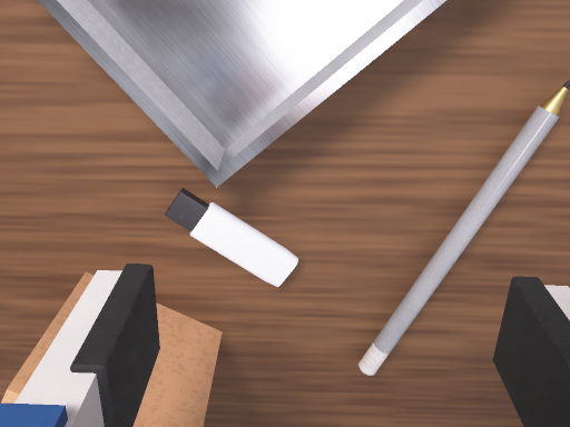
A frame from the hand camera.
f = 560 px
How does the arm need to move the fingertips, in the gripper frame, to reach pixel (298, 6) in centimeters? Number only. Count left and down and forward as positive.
(0.8, -6.3, 8.1)

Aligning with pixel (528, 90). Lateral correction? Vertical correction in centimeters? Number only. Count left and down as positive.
(-7.2, -3.6)

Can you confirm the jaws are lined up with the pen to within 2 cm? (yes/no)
no

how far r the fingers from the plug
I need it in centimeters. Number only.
8.4

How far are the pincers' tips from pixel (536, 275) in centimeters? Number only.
12.7

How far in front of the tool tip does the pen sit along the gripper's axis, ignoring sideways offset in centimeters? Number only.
7.5

